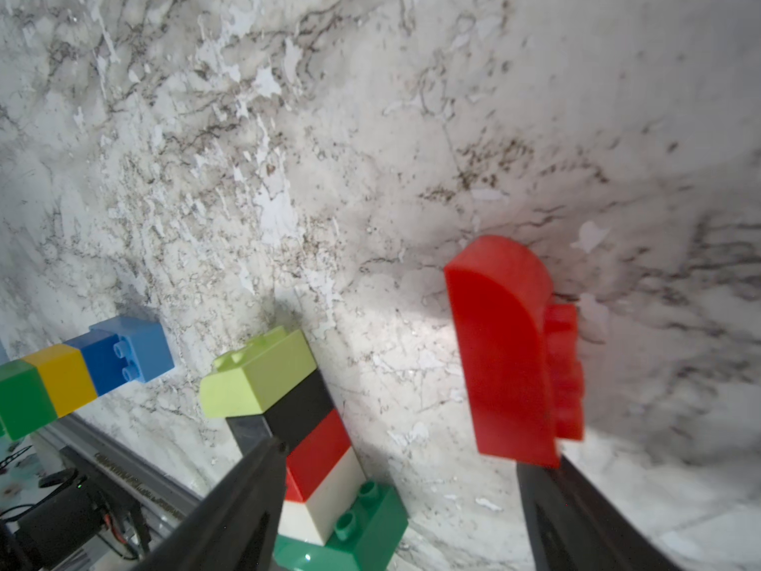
Should the TCP slide left or right to align with the green base brick at pixel (368, 528)?
Answer:
left
Figure out if the end effector must move up or down in its own image frame to point at the green base brick at pixel (368, 528).
Answer:
down
How far does the hand have to reach forward to get level with the green base brick at pixel (368, 528)?
Answer:
0.015m
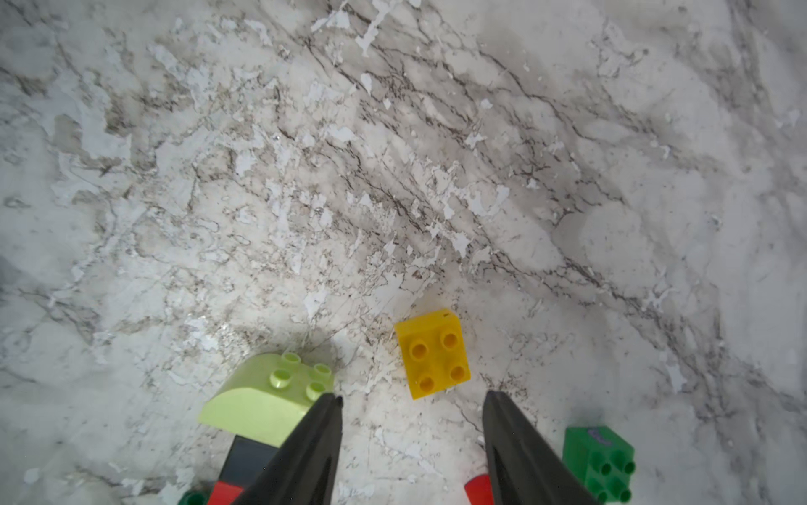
Should the TCP slide left or right to align with the yellow brick at pixel (430, 335)?
Answer:
right
How far does the hand have to reach forward to get level with the yellow brick at pixel (430, 335)?
Answer:
0.045m
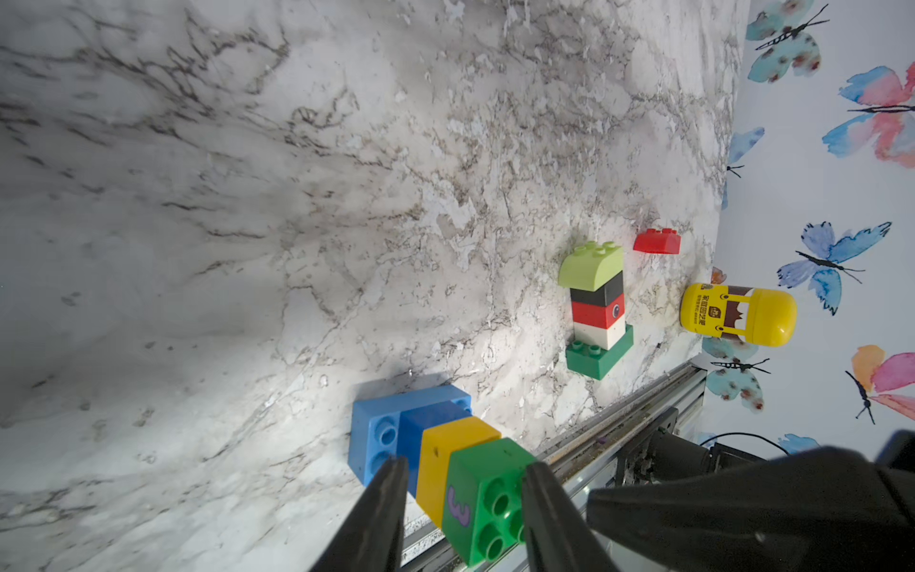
Should the TCP slide left or right to align with the lime brick at pixel (592, 265)?
Answer:
right
How far does the hand have to reach forward to get level with the lime brick at pixel (592, 265)?
Answer:
0.167m
